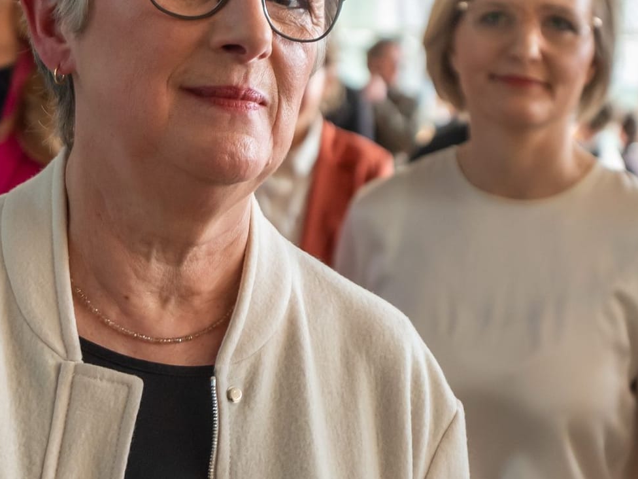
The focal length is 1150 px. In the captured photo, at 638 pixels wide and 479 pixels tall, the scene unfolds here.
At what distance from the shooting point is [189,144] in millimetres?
1289

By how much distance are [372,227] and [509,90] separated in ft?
1.23

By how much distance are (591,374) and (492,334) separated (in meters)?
0.19

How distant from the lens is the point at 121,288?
1.39 m

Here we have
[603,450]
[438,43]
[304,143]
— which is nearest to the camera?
[603,450]

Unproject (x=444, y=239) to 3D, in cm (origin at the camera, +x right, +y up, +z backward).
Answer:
(24, 0, -218)

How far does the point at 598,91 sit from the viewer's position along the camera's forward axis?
7.68ft

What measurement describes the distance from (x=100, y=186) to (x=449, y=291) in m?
0.91

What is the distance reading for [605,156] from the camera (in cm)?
666

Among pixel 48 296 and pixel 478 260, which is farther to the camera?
pixel 478 260

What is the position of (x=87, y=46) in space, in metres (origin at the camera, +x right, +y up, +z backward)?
(-0.27, 0.23, -1.34)

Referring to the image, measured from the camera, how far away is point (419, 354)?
4.96ft

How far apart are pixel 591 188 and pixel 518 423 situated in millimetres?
481

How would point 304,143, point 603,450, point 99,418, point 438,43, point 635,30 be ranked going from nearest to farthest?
point 99,418 < point 603,450 < point 438,43 < point 304,143 < point 635,30

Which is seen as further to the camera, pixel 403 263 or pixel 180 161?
pixel 403 263

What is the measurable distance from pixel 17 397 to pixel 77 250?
7.7 inches

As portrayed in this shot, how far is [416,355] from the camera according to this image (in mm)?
1506

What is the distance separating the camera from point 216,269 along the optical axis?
144 centimetres

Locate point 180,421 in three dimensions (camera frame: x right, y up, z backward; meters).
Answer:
(-0.16, -0.21, -1.34)

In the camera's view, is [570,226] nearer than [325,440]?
No

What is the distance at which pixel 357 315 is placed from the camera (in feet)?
4.93

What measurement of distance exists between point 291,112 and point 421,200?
0.91m

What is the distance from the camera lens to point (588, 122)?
8.37 feet
